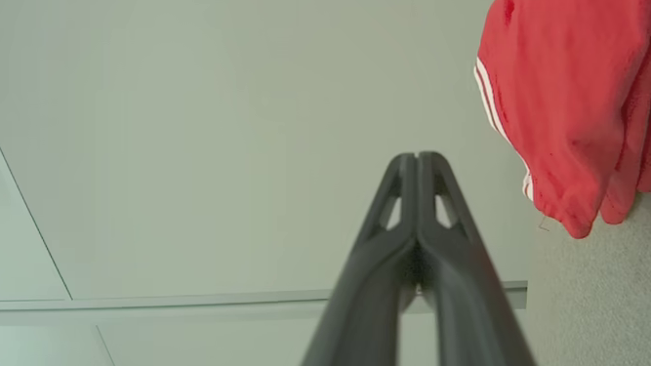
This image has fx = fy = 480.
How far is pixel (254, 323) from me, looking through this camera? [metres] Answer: 1.022
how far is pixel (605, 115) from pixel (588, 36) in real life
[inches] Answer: 1.4
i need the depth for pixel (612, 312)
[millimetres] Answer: 259
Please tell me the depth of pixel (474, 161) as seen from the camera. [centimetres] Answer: 78.1
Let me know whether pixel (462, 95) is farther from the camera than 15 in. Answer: yes
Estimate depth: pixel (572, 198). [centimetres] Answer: 21.4
